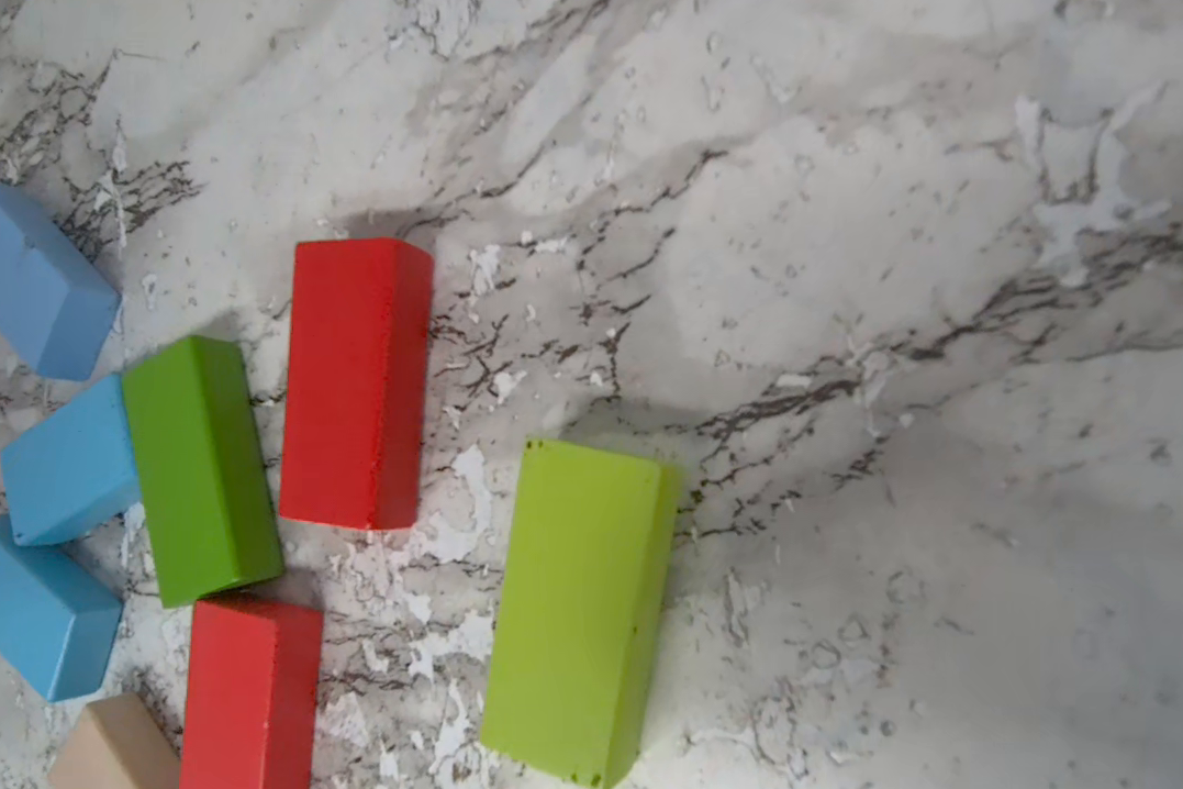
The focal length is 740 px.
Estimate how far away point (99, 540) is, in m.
0.224
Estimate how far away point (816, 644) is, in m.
0.138
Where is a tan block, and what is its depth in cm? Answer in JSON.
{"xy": [116, 768], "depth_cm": 19.8}
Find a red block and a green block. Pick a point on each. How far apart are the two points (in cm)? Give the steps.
Red block: at (366, 282), depth ≈ 16.4 cm
Green block: at (592, 530), depth ≈ 14.0 cm
Gap in the image plane ≈ 7.1 cm
Depth gap = 16.4 - 14.0 = 2.4 cm
Distance = sqrt(gap in the image plane^2 + depth gap^2) = sqrt(7.1^2 + 2.4^2) = 7.5 cm
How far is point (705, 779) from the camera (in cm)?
14.7
